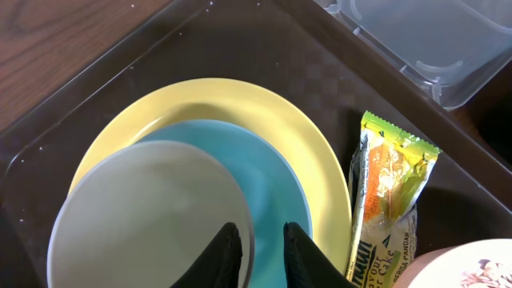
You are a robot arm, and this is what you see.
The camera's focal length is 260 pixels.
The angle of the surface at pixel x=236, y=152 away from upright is 21 degrees.
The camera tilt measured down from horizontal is 73 degrees.
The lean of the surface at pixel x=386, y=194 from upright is 84 degrees.
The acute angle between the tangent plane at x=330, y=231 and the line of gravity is 67 degrees.
